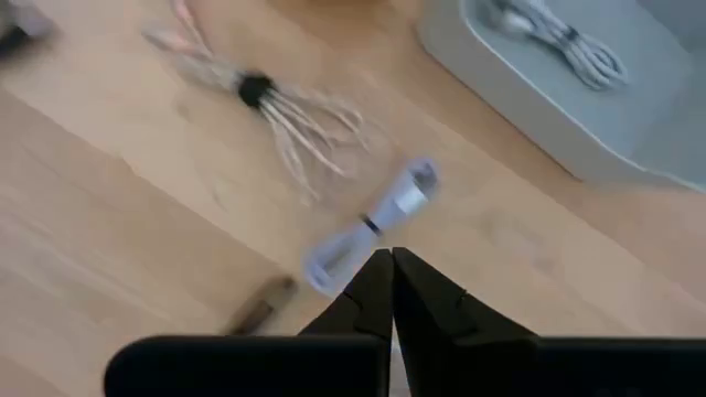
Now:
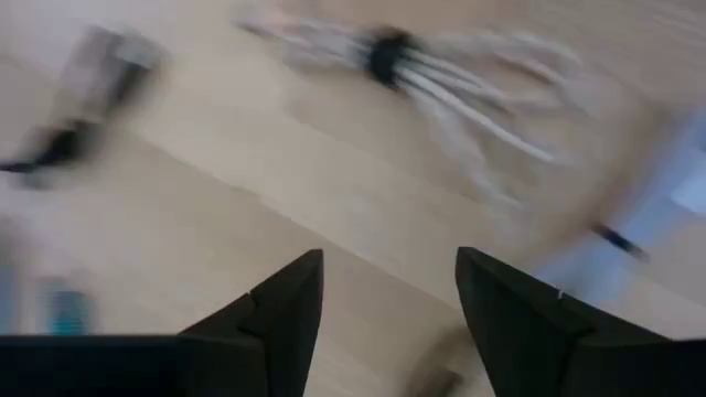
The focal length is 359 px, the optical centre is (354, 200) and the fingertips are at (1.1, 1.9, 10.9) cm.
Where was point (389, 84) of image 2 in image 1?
[254, 108]
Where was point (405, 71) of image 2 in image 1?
[264, 101]
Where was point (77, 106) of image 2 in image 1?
out of view
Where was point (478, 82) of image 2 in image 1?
[309, 120]
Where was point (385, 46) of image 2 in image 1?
[253, 82]
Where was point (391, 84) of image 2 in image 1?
[256, 108]
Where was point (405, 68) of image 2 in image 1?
[264, 100]
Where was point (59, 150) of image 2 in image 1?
out of view
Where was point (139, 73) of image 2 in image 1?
[23, 39]
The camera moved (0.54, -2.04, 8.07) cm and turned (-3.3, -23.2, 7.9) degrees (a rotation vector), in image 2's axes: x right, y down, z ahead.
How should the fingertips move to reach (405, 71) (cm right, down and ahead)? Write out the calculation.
In image 1: (264, 101)
Lens distortion: small
With the camera's turn undone = (264, 101) rotated by (3.3, 23.2, -7.9) degrees = (397, 84)
Parallax in y = 84 - 71 = 13 px
Pixels from centre = 84 - 200 = -116 px
Depth = (focal length * move down - pixels from centre * move ahead) / parallax = (359 * (-2.04) - (-116) * 8.07) / 13 = (-732.36 - (-936.12)) / 13 = 203.76 / 13 = 15.7 cm
Right of the camera = (x - centre x) * depth / focal length = (405 - 354) * 15.7 / 359 = 2.2 cm
Down from the camera = (y - centre y) * depth / focal length = (71 - 200) * 15.7 / 359 = -5.6 cm
From the fingertips = (right, down, depth) - fingertips = (2.2, -5.6, 15.7) - (1.1, 1.9, 10.9) = (1.1, -7.5, 4.8) cm
Between the fingers? no
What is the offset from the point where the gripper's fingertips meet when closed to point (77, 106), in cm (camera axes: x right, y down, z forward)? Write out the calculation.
In image 1: out of view, so can't triangulate
Depth by eye: about 22.2 cm
Right of the camera: about -17.4 cm
Down from the camera: about -5.9 cm
From the fingertips = (right, down, depth) - fingertips = (-17.4, -5.9, 22.2) - (1.1, 1.9, 10.9) = (-18.5, -7.8, 11.3) cm
Between the fingers? no
